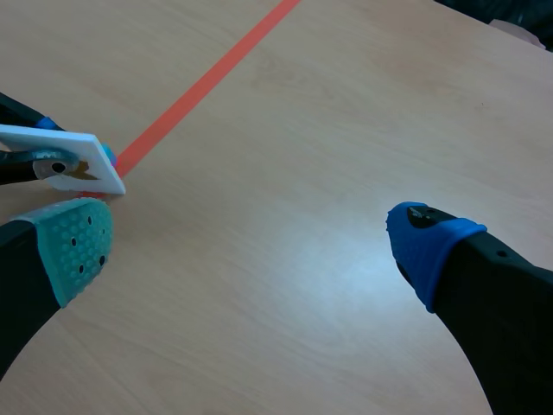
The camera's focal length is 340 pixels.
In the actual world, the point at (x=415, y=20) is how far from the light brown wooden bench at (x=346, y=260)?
About 40.4 cm
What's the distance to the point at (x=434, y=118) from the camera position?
About 41.2 cm
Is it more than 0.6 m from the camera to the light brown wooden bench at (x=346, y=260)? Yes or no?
No
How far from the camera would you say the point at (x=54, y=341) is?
About 25.2 cm
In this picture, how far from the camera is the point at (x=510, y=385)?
About 6.9 cm
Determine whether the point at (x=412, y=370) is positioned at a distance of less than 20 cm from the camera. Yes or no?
No
